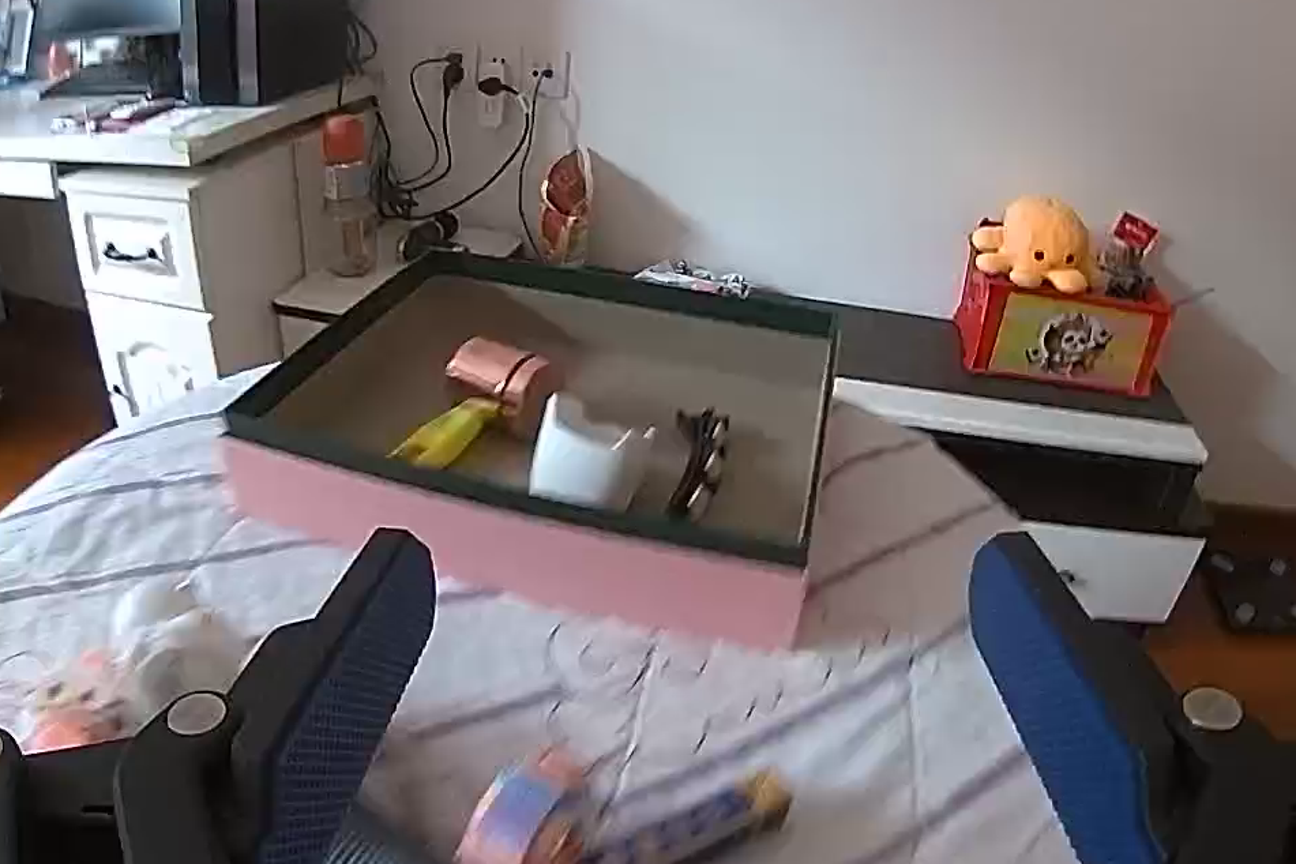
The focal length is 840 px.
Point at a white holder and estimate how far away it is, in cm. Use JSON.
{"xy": [588, 453], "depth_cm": 37.1}
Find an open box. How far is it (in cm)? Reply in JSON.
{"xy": [523, 552], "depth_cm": 33.9}
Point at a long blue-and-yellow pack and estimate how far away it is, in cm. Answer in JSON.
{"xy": [683, 838], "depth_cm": 23.2}
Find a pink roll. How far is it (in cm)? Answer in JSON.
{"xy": [499, 378], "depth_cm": 43.9}
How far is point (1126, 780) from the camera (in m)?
0.06
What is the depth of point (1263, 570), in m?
1.40
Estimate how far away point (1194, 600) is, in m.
1.36
